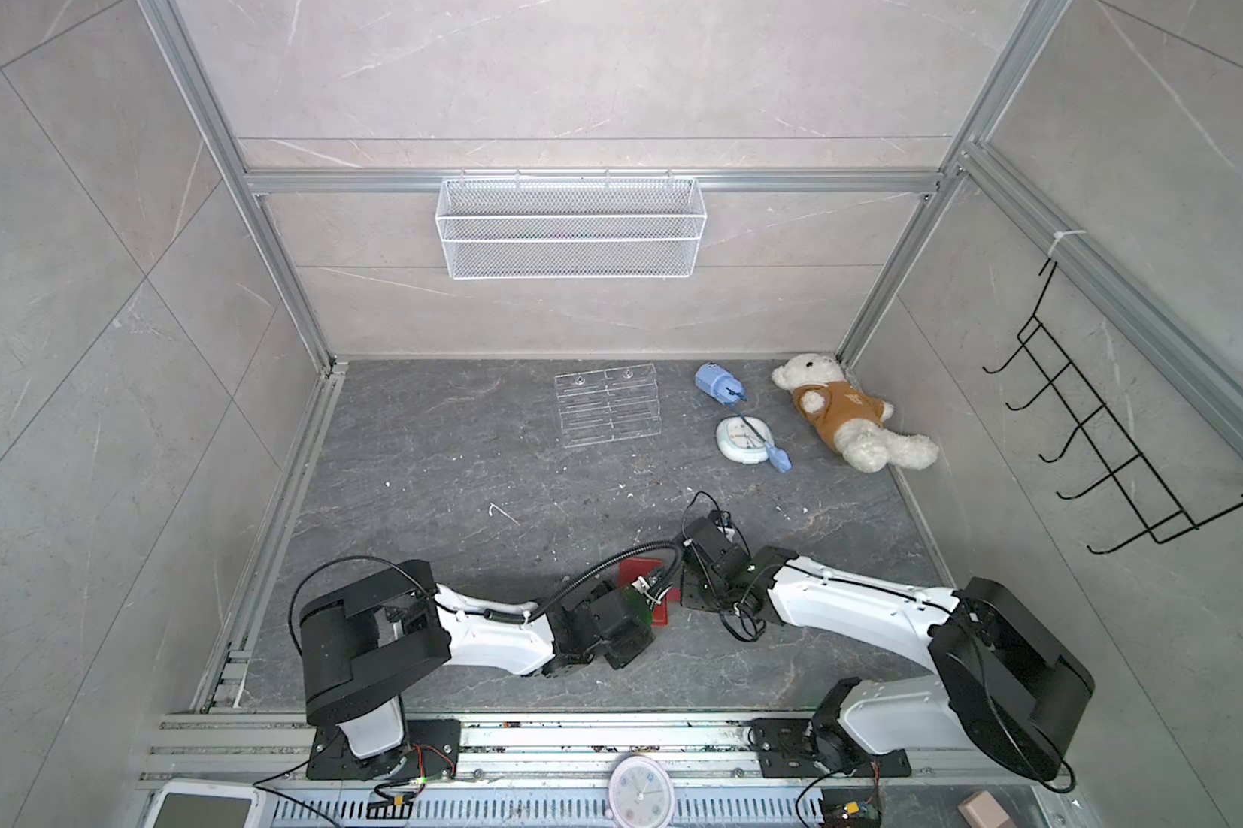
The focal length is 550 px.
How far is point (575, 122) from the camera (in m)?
0.88
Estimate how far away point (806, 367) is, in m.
1.11
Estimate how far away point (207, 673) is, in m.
0.86
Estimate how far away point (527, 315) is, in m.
1.18
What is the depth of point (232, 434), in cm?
91.3
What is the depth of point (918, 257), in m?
1.04
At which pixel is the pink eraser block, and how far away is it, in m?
(980, 809), 0.688 m
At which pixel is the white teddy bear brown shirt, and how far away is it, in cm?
(856, 424), 101.1 cm
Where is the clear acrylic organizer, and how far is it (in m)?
(615, 403), 1.101 m
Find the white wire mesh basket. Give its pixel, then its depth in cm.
(486, 237), 95.6 cm
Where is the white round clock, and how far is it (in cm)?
(641, 790), 70.2 cm
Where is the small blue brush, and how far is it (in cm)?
(778, 457), 101.1 cm
